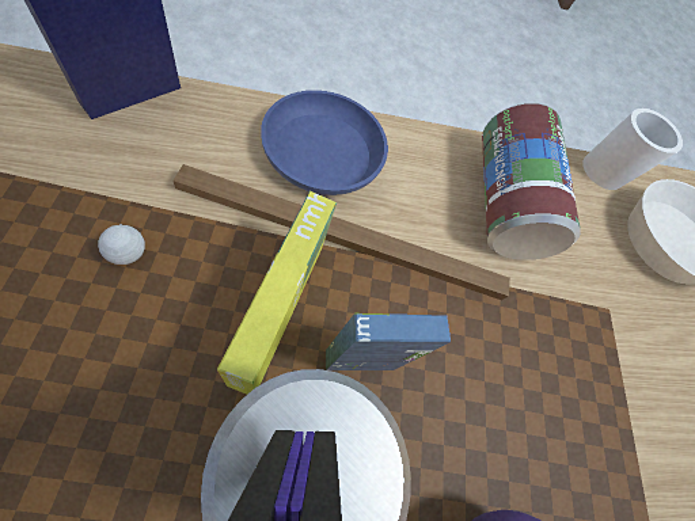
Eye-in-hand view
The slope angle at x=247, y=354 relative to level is 0 deg.
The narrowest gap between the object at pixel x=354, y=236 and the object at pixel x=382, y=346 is 2.7 inches.
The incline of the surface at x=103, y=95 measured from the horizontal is 90 deg.
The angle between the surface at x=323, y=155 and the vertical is 90 deg.
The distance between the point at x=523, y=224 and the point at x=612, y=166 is 6.8 inches.
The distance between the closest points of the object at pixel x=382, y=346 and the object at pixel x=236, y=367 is 1.2 inches.
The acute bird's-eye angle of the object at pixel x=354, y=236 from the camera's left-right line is 15 deg.
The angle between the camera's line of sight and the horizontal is 62 deg.
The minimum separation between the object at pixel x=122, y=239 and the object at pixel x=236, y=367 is 3.4 inches.
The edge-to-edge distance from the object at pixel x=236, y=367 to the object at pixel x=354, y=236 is 0.3 inches.
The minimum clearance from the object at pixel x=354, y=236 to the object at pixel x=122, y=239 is 1.8 inches.
